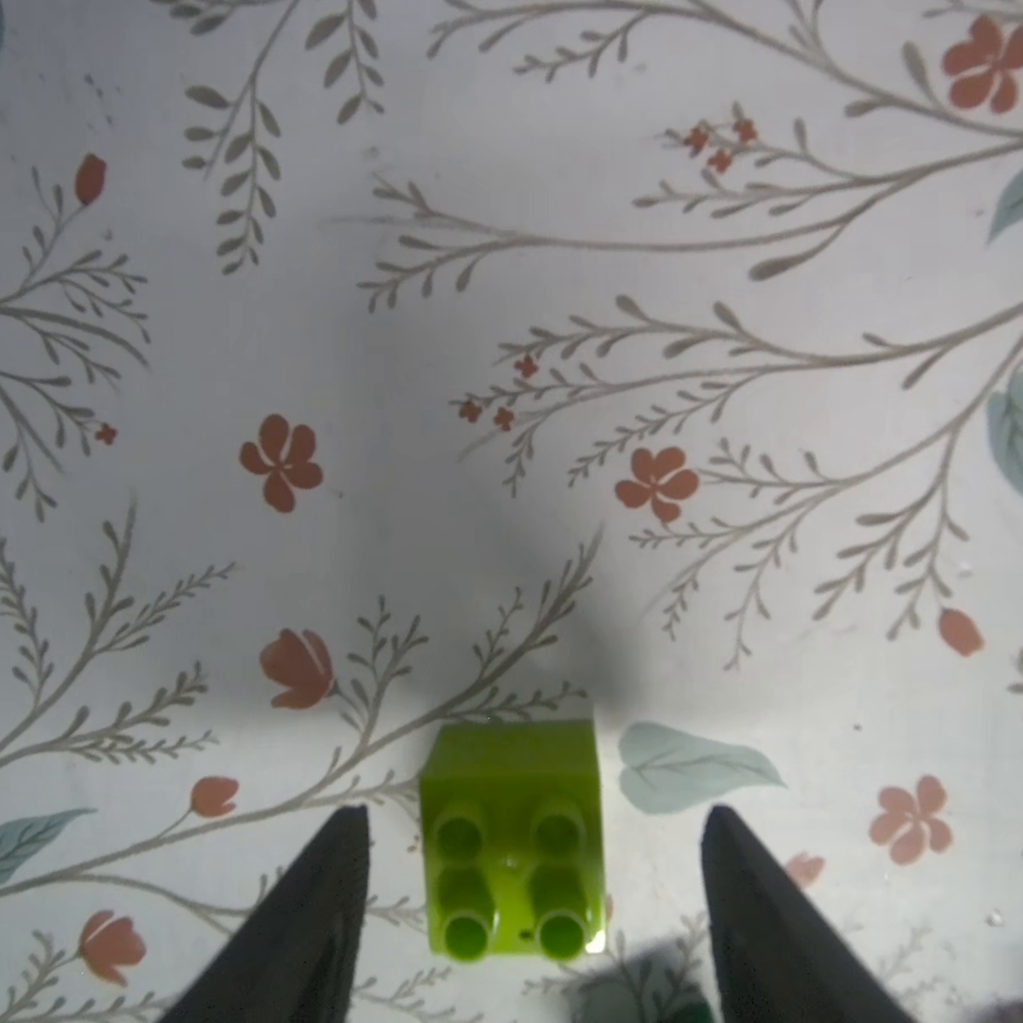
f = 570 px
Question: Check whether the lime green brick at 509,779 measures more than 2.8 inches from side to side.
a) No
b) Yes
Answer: a

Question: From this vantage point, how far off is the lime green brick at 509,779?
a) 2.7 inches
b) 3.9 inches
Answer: b

